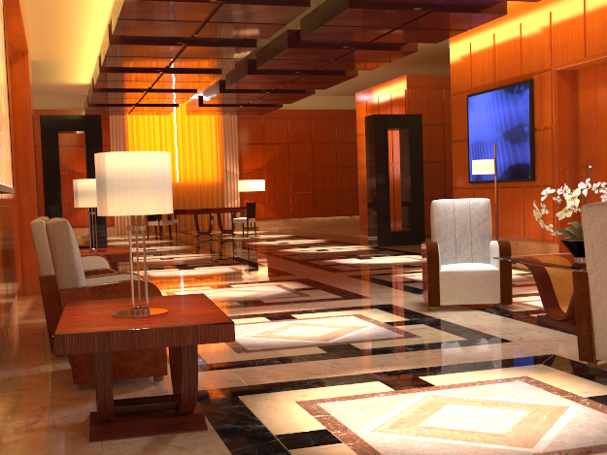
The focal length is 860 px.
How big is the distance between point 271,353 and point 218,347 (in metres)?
0.49

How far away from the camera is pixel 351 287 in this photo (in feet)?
31.2

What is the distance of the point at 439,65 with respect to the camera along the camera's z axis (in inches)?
856

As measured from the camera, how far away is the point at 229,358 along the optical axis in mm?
5638

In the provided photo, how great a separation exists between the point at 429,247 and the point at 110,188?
415cm

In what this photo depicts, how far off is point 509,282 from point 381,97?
42.2ft

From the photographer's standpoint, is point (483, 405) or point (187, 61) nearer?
point (483, 405)

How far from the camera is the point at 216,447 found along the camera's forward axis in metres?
3.65

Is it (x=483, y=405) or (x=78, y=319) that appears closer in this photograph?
(x=78, y=319)

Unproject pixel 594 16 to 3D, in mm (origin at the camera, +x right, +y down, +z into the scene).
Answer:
(3669, -2653, 10741)

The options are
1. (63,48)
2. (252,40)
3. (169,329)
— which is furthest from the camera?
(63,48)

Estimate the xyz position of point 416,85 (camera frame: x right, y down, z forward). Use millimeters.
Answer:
(2421, -3040, 18439)

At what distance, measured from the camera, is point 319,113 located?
2790 centimetres

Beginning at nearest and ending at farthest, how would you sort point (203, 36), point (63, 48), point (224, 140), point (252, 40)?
point (203, 36), point (252, 40), point (63, 48), point (224, 140)

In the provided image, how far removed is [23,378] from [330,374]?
73.3 inches

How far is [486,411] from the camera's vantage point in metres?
4.03

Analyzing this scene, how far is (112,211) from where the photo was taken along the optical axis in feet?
12.5

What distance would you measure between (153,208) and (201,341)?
0.65 m

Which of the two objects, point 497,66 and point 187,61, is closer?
point 497,66

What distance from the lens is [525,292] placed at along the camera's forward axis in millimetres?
8510

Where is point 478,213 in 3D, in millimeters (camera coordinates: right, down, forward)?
(1603, -125, 7829)

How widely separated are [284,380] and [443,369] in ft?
3.11

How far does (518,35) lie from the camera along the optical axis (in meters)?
12.5
